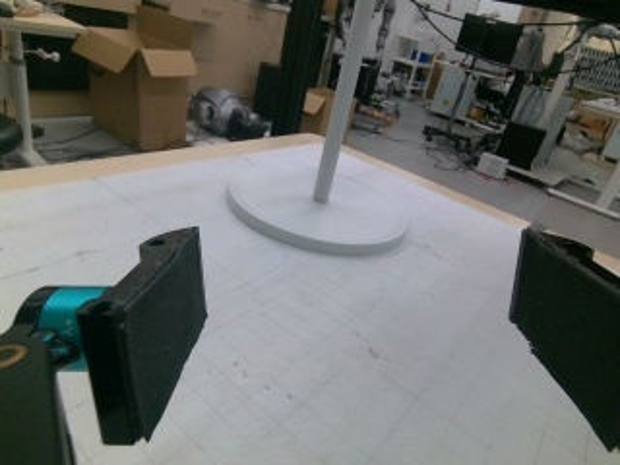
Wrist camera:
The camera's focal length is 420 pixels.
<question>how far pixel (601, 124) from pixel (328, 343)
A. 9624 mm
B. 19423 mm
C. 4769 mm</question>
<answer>C.</answer>
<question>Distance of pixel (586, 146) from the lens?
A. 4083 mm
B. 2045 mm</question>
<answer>A.</answer>
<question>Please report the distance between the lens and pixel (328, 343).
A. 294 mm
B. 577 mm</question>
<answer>A.</answer>
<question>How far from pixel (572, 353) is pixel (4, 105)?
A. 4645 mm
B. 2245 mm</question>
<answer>B.</answer>
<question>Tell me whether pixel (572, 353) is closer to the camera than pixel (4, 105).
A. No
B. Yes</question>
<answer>B.</answer>
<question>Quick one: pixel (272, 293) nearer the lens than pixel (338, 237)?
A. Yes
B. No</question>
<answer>A.</answer>
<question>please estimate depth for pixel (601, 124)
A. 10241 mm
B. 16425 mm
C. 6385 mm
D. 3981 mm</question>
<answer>D.</answer>
